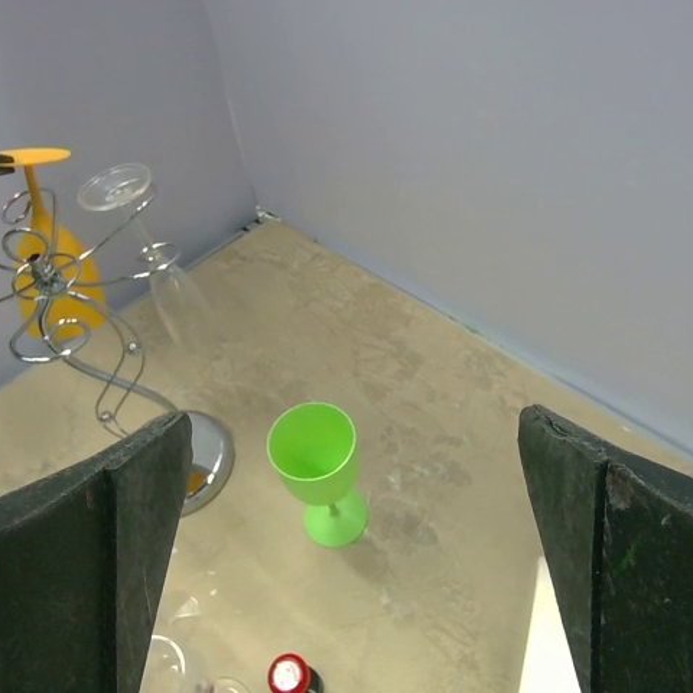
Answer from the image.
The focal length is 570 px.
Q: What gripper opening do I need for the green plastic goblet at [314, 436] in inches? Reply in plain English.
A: About 2.7 inches across.
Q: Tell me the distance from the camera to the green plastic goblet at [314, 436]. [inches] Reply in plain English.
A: Around 22.5 inches.
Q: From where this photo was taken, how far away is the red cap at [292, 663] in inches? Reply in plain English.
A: It's 19.1 inches away.
